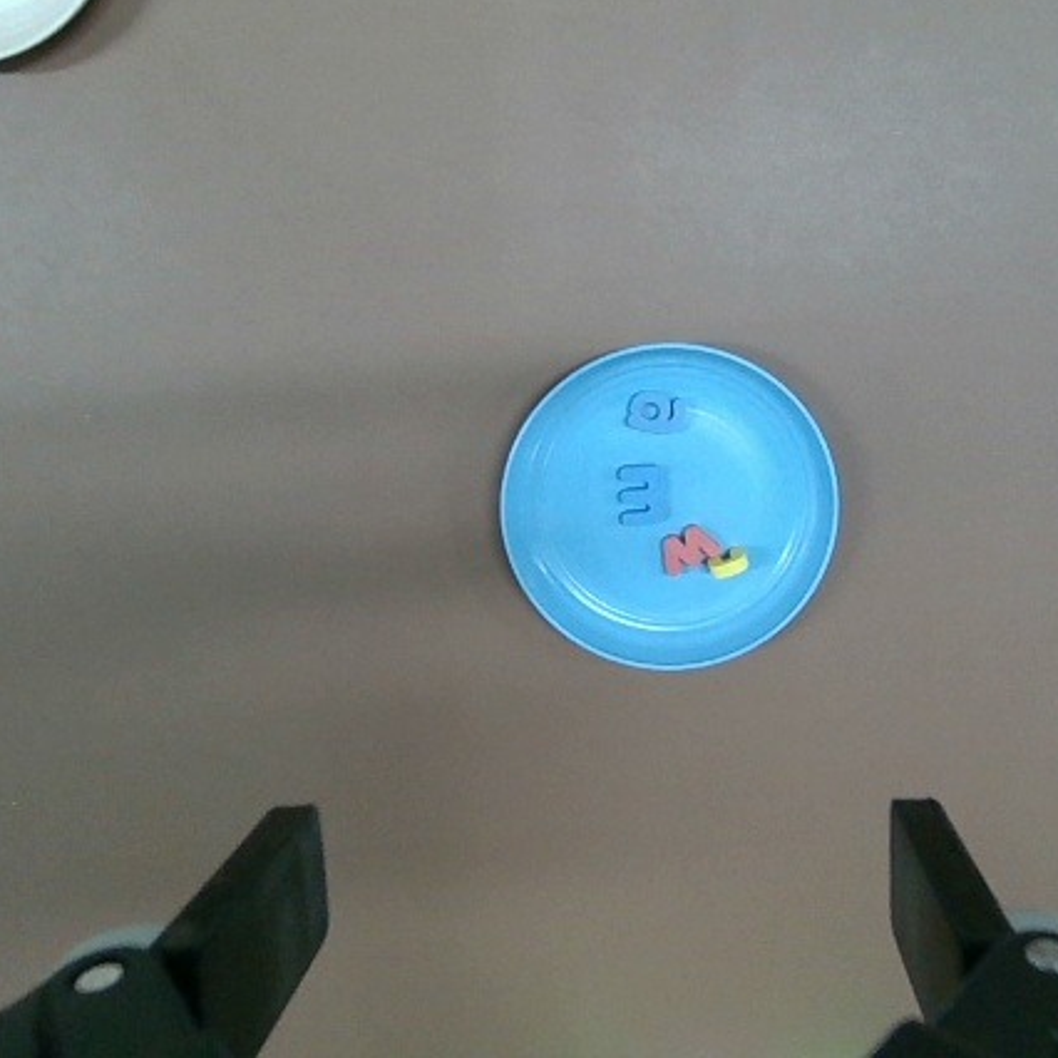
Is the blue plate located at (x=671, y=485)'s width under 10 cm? No
